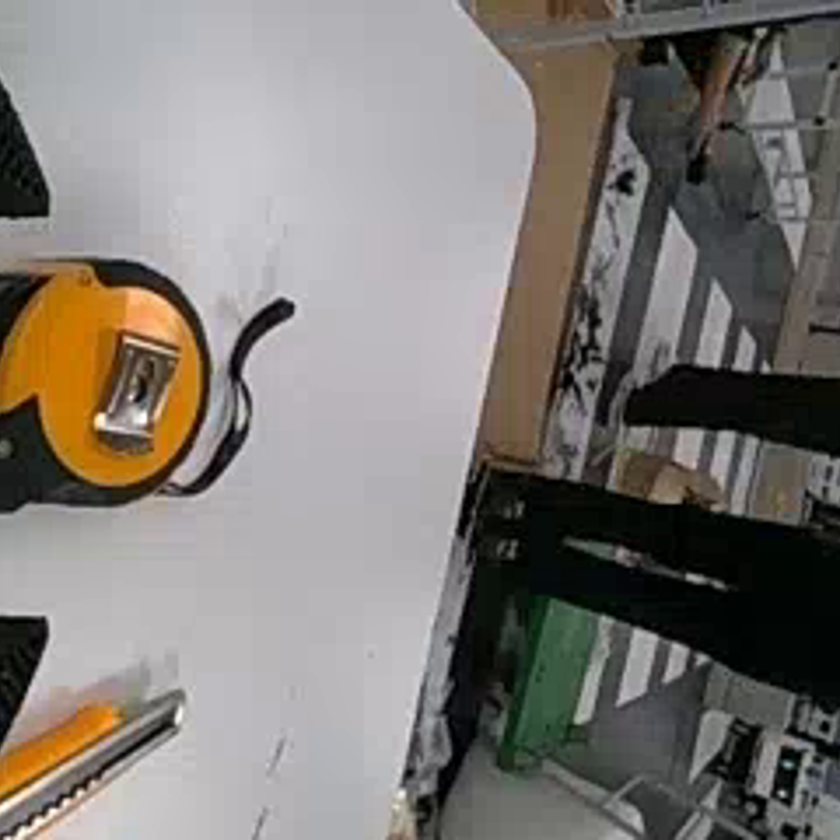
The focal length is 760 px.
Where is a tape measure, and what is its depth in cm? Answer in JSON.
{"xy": [61, 425], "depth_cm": 20.7}
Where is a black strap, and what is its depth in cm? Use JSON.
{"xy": [274, 316], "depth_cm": 30.2}
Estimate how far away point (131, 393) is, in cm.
22.2
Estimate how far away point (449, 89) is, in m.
0.40
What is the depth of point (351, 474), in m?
0.39
